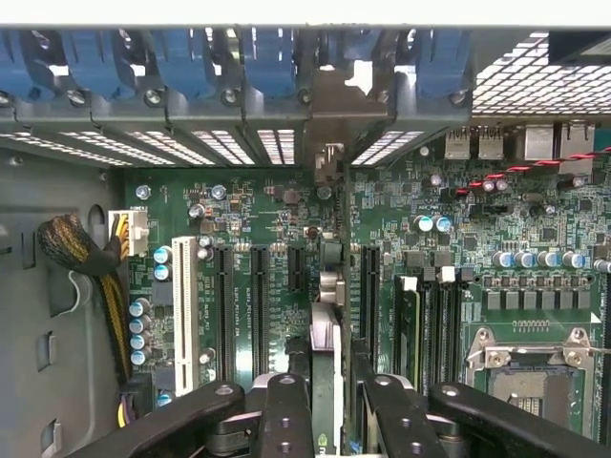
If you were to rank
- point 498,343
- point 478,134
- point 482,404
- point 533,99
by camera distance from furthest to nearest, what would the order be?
1. point 498,343
2. point 478,134
3. point 533,99
4. point 482,404

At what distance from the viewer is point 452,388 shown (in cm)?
10.3

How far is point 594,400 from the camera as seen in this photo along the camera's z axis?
8.59 inches

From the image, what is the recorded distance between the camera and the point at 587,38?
2.89 inches

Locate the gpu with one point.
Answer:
(325, 366)

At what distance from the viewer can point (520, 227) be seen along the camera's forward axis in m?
0.212

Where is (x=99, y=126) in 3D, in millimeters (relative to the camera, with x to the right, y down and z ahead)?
(-58, -31, 106)

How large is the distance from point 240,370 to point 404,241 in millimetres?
118

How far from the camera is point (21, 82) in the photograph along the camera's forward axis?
0.290 ft

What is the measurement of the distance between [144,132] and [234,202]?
96 mm

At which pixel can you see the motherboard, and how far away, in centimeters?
(535,239), 21.3 centimeters

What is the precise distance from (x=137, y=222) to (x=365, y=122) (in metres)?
0.136

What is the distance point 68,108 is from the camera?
9.8 cm

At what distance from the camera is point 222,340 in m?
0.210

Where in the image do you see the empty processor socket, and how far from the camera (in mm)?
(530, 383), 215 mm

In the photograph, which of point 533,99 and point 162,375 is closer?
point 533,99

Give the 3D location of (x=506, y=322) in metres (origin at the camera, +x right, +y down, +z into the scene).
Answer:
(0.116, 0.051, 0.214)

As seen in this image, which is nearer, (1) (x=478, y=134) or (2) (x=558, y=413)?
(1) (x=478, y=134)

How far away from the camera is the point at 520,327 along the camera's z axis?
0.215 m

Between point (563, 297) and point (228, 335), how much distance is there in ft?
0.619
